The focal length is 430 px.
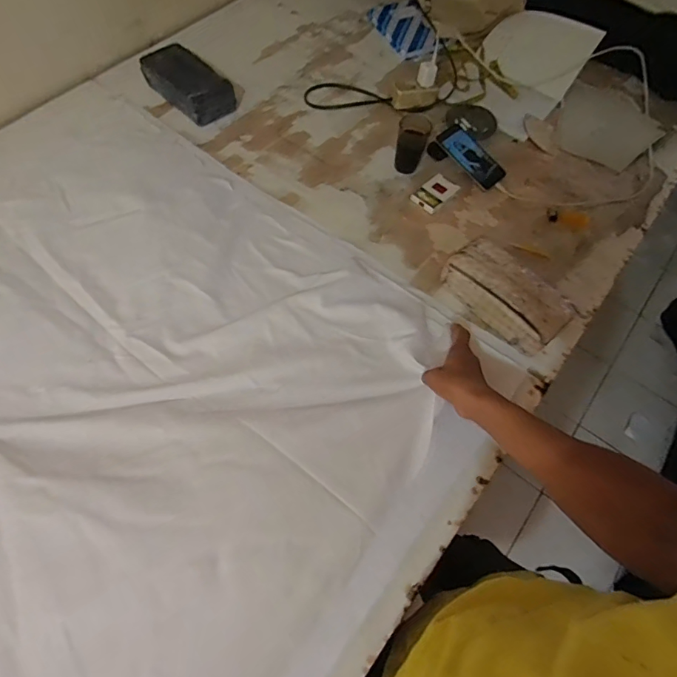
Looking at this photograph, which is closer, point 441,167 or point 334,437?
point 334,437

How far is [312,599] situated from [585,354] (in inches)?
62.24

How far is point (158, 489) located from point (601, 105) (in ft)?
4.147

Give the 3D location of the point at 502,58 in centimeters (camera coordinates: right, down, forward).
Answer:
(41.2, -70.3, 111.5)

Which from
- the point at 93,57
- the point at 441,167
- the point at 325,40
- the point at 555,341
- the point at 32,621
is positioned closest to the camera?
the point at 32,621

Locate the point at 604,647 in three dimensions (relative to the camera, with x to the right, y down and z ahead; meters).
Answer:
(0.164, 0.191, 0.263)

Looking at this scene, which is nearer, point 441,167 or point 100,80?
point 441,167

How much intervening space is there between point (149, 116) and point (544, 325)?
920mm

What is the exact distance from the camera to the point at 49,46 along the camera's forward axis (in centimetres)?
96.0

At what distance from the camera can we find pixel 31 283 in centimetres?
73.8

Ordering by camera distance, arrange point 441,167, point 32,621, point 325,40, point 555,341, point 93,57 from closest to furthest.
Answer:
point 32,621 < point 555,341 < point 441,167 < point 93,57 < point 325,40

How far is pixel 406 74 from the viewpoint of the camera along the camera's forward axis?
3.404ft

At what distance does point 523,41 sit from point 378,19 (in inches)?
15.25

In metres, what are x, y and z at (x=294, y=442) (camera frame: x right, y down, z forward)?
(-0.063, 0.149, 0.605)

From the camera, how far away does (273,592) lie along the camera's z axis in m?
0.523

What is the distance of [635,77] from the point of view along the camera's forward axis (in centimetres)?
109.4

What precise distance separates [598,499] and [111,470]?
0.594m

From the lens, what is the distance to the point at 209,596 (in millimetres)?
507

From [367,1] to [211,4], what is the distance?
0.438 m

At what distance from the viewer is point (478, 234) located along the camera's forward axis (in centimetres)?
86.5

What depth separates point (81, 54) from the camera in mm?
1015

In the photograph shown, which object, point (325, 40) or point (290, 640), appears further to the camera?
point (325, 40)

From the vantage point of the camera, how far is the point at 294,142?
971mm
